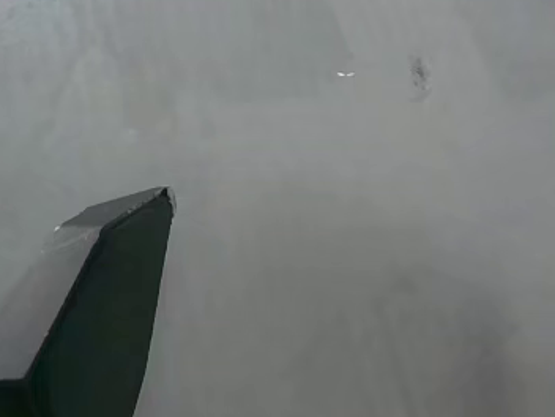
For this image, is the lid at <347, 100> less than 2 in away from the camera?
[A] No [B] Yes
[A]

Estimate the distance between the camera and pixel <33, 307>.
[A] 1.3 in [B] 0.7 in [C] 5.4 in [D] 2.7 in
[D]

Which is the closer of the two, pixel <338, 188> or pixel <109, 305>?
[A] pixel <109, 305> [B] pixel <338, 188>
[A]

Need depth of pixel <330, 171> from the camera.
[A] 8.9 in [B] 4.9 in
[B]

How far is pixel <104, 150> from where the picture was taken?
[A] 4.7 in [B] 3.1 in
[A]

Estimate the camera's range to pixel <145, 26>.
[A] 5.0 in [B] 9.2 in
[A]

Based on this photo, what's the distance between pixel <330, 171> and the lid at <347, 100>?
[A] 0.6 in [B] 2.9 in [C] 1.4 in [D] 6.0 in
[A]

what depth is pixel <93, 10> at
[A] 5.0 in [B] 2.3 in
[A]

